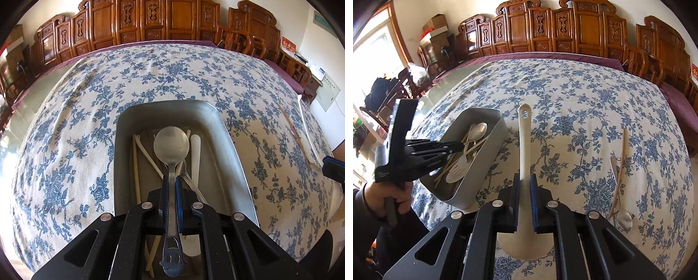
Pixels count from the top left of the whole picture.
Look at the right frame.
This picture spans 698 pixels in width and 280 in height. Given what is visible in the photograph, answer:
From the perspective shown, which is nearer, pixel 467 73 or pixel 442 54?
pixel 467 73

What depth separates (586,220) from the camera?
2.59 inches

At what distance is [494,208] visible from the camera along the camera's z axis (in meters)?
0.07

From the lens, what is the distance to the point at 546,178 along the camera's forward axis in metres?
0.22

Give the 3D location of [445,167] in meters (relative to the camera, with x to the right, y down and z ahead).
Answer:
(-0.181, 0.050, 0.263)

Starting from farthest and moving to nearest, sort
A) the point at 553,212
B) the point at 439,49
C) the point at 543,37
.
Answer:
the point at 439,49
the point at 543,37
the point at 553,212

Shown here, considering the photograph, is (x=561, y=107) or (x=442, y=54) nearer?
(x=561, y=107)

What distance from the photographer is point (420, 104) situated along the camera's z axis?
0.58 meters

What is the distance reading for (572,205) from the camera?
18.5 centimetres

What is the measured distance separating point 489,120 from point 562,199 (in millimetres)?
236

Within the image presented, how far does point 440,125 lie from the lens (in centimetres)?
38.3

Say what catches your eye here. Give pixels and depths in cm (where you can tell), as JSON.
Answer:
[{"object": "wooden chopstick", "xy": [621, 160], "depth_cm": 20.6}, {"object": "box", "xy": [491, 138], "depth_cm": 23.4}, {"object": "metal spoon", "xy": [623, 218], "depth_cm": 14.8}, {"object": "blue floral tablecloth", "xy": [579, 97], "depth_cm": 33.3}, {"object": "white plastic ladle", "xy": [524, 138]}]

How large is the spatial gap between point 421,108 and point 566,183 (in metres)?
0.76

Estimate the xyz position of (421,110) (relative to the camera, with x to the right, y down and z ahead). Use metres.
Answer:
(-0.527, -0.176, 0.513)

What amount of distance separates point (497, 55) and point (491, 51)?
0.545 feet

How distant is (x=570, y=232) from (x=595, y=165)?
193mm

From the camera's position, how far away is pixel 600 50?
0.80m

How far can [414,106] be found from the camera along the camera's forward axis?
0.12 m
